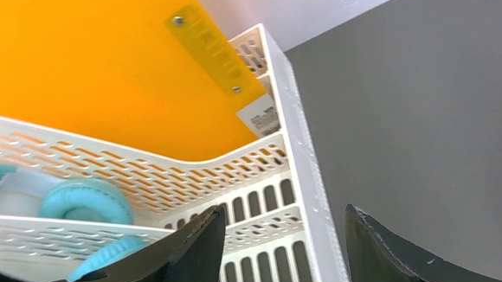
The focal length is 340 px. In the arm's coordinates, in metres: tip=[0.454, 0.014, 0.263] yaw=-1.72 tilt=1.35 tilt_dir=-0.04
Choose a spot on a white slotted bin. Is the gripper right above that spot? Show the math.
White slotted bin: at (283, 265)
Spot straight below the gripper: (387, 281)
Gap right in the image ≈ -0.114 m
Gap up in the image ≈ 0.024 m
Image right, in the arm's axes = (cos(yaw), sin(yaw)) = (cos(-1.72), sin(-1.72)) = (-0.149, -0.989)
Image up, in the arm's axes = (-sin(yaw), cos(yaw)) = (0.989, -0.149)
Move = gap right × image right + gap up × image up = -0.114 × (-0.149, -0.989) + 0.024 × (0.989, -0.149) = (0.041, 0.109) m
Goal = tip + move = (0.454, 0.014) + (0.041, 0.109) = (0.495, 0.123) m
Distance to move = √(0.041² + 0.109²) = 0.116 m
Lined up (within 0.02 m)? 0.116 ≥ 0.02, so no
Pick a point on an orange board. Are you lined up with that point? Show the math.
Orange board: at (114, 56)
Spot straight below the gripper: (387, 281)
Gap right in the image ≈ -0.179 m
Gap up in the image ≈ 0.181 m
Image right, in the arm's axes = (cos(yaw), sin(yaw)) = (cos(-1.72), sin(-1.72)) = (-0.149, -0.989)
Image up, in the arm's axes = (-sin(yaw), cos(yaw)) = (0.989, -0.149)
Move = gap right × image right + gap up × image up = -0.179 × (-0.149, -0.989) + 0.181 × (0.989, -0.149) = (0.206, 0.150) m
Goal = tip + move = (0.454, 0.014) + (0.206, 0.150) = (0.660, 0.164) m
Distance to move = √(0.206² + 0.150²) = 0.255 m
Lined up (within 0.02 m)? 0.255 ≥ 0.02, so no
